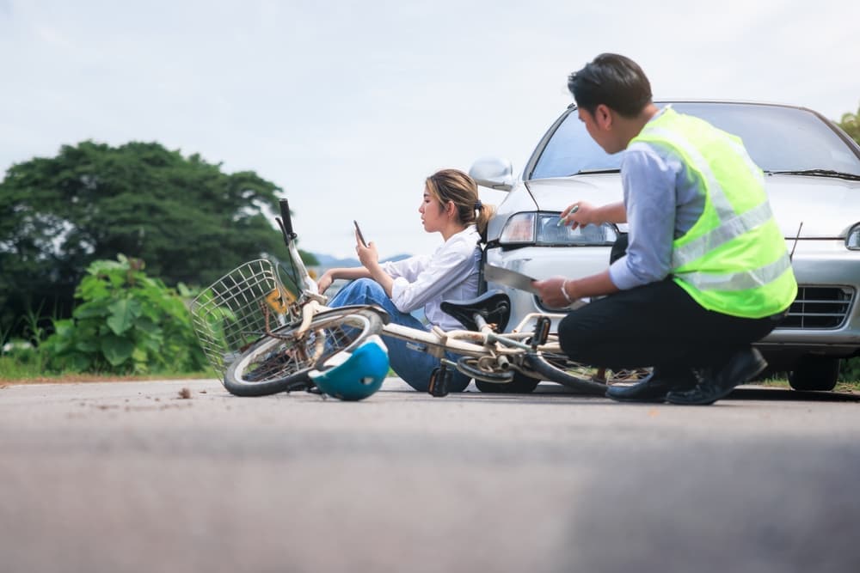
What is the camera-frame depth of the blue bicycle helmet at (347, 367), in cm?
416.4
